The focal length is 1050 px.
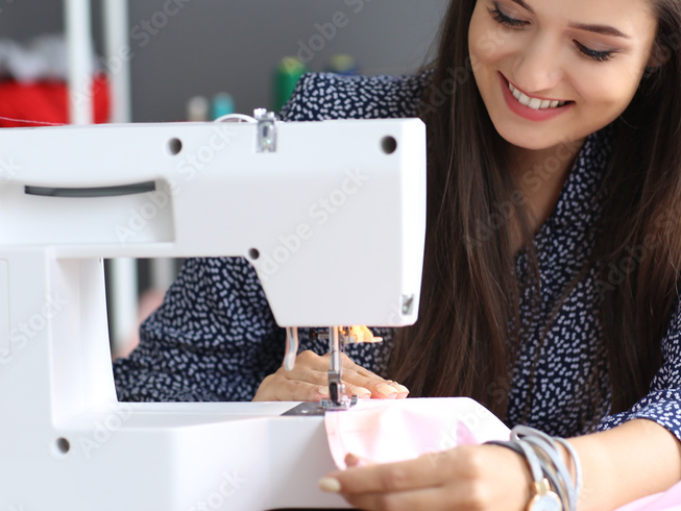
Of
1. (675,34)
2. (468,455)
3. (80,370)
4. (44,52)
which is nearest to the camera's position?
(468,455)

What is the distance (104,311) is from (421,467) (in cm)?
43

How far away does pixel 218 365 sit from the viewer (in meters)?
1.54

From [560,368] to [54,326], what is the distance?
77 centimetres

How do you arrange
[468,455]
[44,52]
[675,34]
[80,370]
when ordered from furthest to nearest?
1. [44,52]
2. [675,34]
3. [80,370]
4. [468,455]

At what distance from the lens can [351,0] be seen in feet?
10.3

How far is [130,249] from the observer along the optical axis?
3.49 feet

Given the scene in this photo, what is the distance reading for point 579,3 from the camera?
1287mm

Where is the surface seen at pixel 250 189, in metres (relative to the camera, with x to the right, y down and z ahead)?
(-0.09, -0.06, 1.03)

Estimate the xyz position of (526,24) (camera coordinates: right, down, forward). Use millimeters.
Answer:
(239, -297, 1337)

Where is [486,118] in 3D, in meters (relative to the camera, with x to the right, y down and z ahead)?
(0.21, -0.20, 1.52)

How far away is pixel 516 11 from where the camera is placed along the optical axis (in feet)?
4.35

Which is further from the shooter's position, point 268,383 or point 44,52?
point 44,52

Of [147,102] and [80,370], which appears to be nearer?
[80,370]

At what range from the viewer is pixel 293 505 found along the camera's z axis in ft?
3.44

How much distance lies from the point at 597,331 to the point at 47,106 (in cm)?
189

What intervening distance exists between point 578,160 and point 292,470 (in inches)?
29.6

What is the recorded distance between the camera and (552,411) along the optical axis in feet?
5.06

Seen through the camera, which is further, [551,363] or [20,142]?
[551,363]

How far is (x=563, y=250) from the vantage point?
1.57 metres

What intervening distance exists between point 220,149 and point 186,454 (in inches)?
11.7

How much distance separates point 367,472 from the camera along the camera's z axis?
37.4 inches

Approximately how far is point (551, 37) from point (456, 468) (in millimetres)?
622
